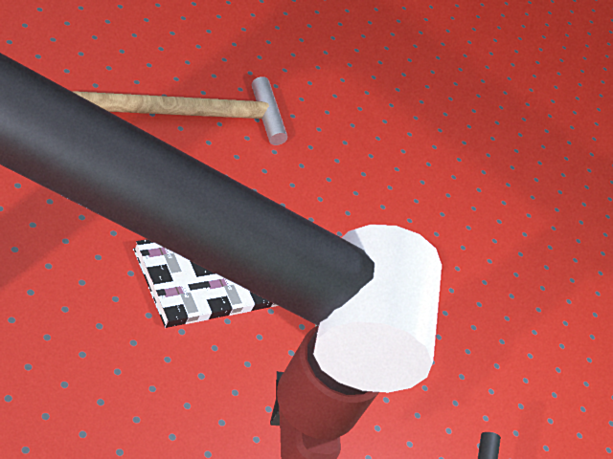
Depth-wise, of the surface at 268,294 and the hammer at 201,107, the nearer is the surface at 268,294.
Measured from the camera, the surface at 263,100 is 1.4 m away.
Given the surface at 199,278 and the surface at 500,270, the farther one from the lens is the surface at 500,270.
